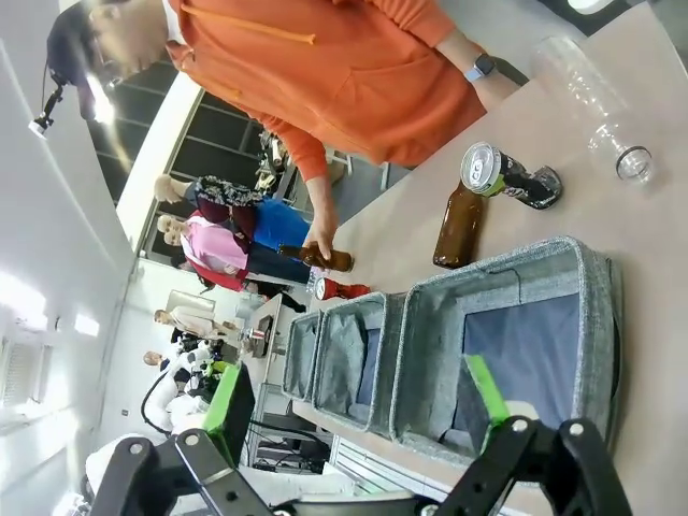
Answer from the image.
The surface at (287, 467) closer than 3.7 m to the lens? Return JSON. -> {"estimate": true}
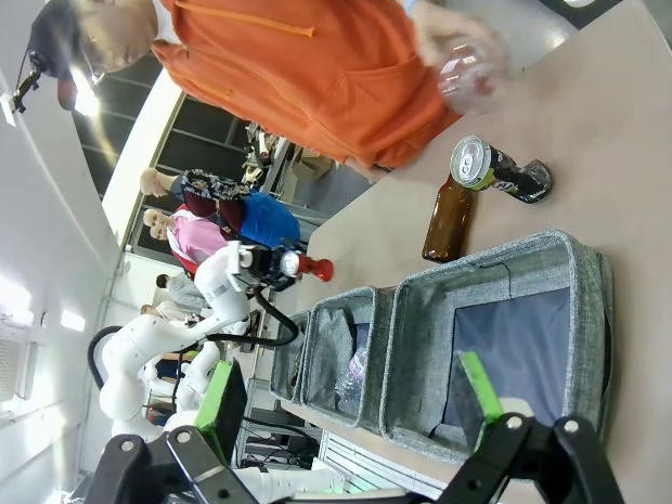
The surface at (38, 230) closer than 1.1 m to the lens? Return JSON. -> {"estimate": false}
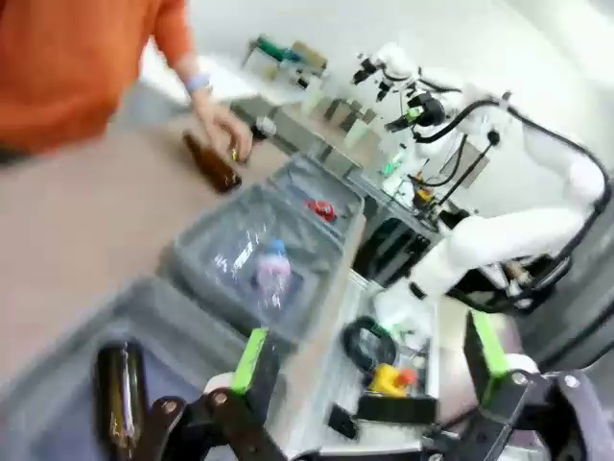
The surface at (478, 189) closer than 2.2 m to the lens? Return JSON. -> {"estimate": false}
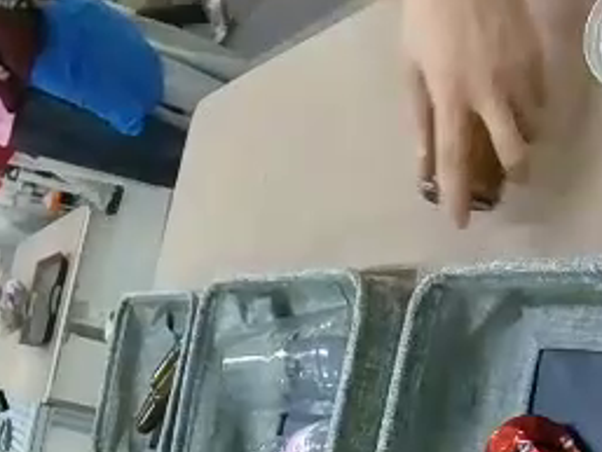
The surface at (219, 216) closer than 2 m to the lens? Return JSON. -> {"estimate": true}
